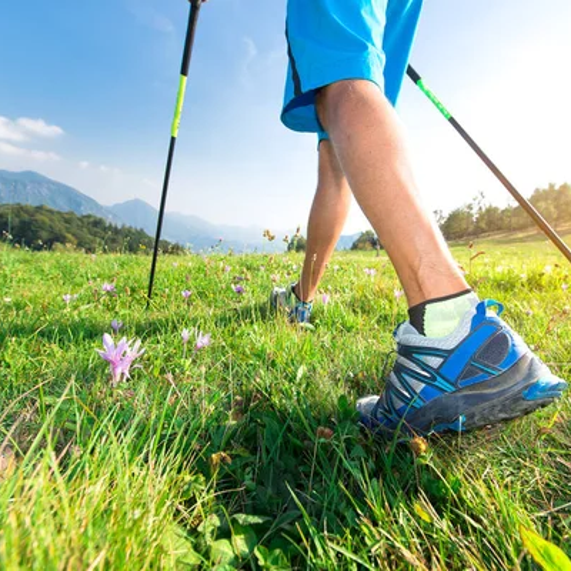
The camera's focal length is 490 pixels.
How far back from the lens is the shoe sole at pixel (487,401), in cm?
approximately 65.2 centimetres
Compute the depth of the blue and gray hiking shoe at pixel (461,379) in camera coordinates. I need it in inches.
approximately 26.6 inches
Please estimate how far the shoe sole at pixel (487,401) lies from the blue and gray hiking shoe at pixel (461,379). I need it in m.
approximately 0.044 metres
